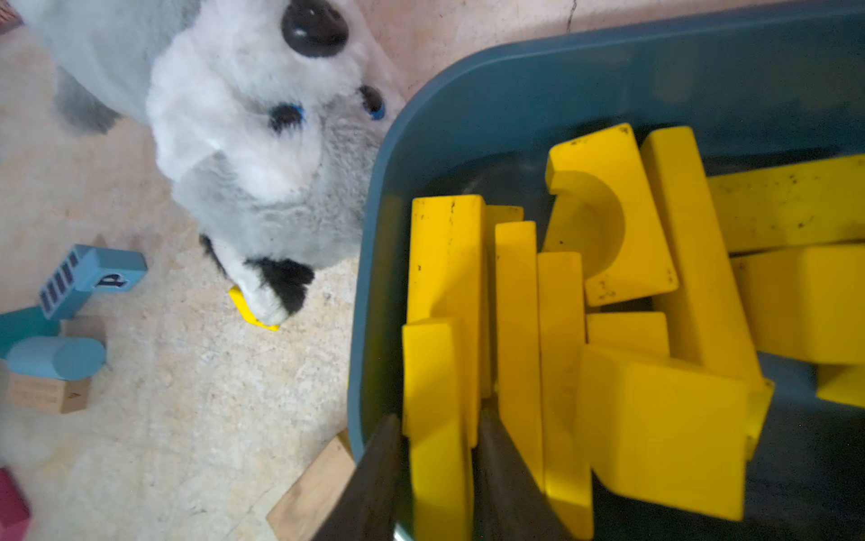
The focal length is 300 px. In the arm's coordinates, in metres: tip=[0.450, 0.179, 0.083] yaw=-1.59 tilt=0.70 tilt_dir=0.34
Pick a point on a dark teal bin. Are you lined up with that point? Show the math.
Dark teal bin: at (421, 107)
Spot straight below the gripper: (437, 439)
Gap right in the image ≈ -0.006 m
Gap up in the image ≈ 0.107 m
Image right, in the arm's axes = (cos(yaw), sin(yaw)) = (cos(-1.59), sin(-1.59)) = (-0.019, -1.000)
Image up, in the arm's axes = (-sin(yaw), cos(yaw)) = (1.000, -0.019)
Move = gap right × image right + gap up × image up = -0.006 × (-0.019, -1.000) + 0.107 × (1.000, -0.019) = (0.107, 0.004) m
Goal = tip + move = (0.450, 0.179) + (0.107, 0.004) = (0.557, 0.183) m
Distance to move = √(0.107² + 0.004²) = 0.107 m
Lined up (within 0.02 m)? 0.107 ≥ 0.02, so no
